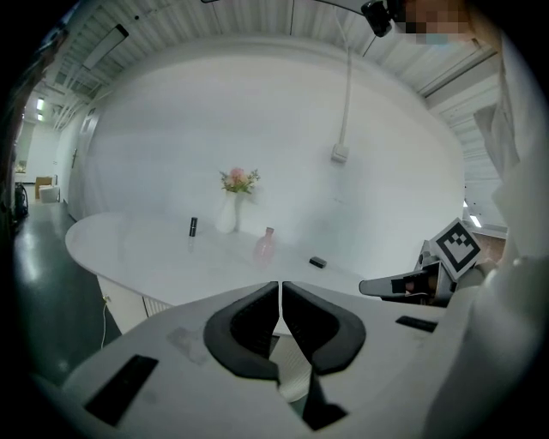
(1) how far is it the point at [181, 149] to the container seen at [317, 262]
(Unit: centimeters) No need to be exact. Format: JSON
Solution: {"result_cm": 90}
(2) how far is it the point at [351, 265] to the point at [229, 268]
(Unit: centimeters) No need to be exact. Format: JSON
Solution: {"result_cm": 64}
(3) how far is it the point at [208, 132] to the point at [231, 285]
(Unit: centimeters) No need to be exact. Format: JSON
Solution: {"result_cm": 74}
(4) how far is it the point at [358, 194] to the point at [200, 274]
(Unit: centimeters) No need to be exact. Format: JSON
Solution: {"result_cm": 72}
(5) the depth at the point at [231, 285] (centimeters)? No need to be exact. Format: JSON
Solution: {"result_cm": 23}
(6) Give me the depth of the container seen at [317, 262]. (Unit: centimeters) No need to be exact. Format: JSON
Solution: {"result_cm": 47}
